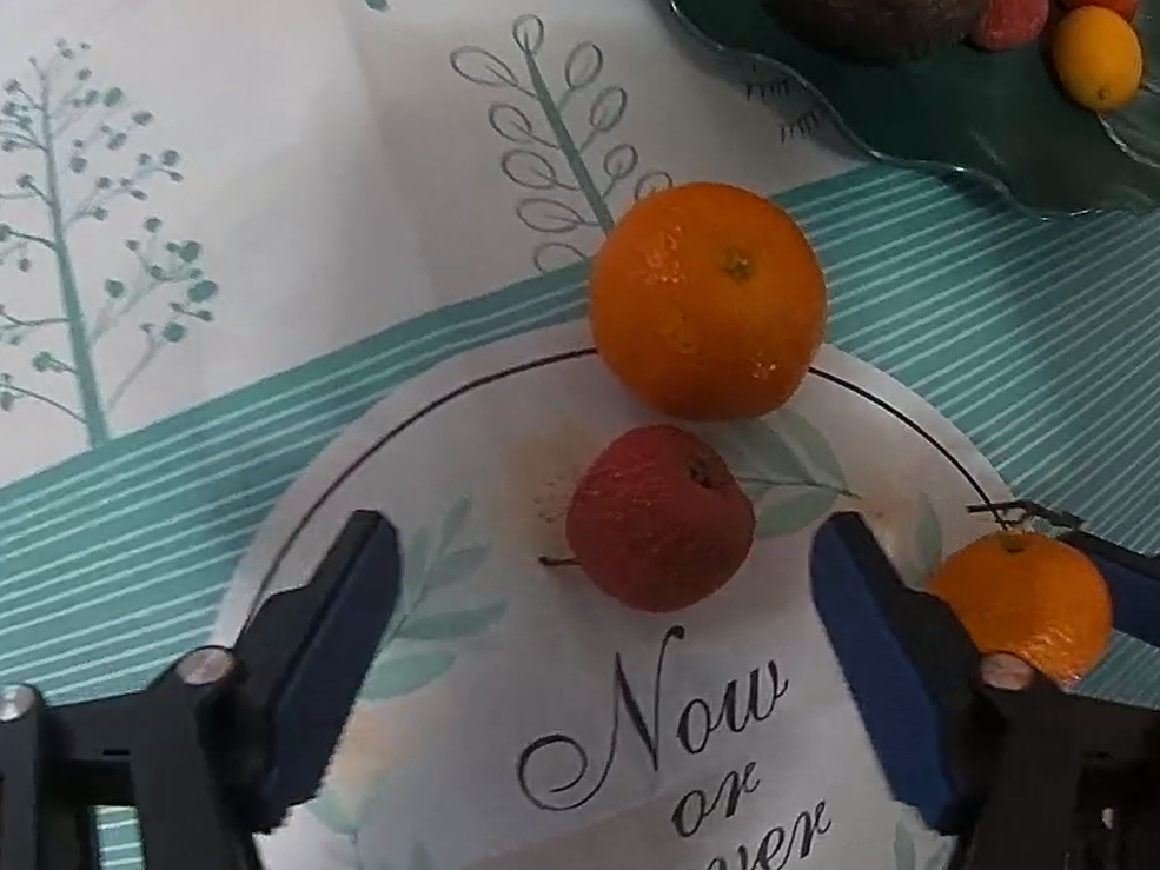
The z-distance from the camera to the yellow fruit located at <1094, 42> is 17 centimetres.
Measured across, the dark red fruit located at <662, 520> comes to 3 centimetres.
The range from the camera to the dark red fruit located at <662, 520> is 12 centimetres.
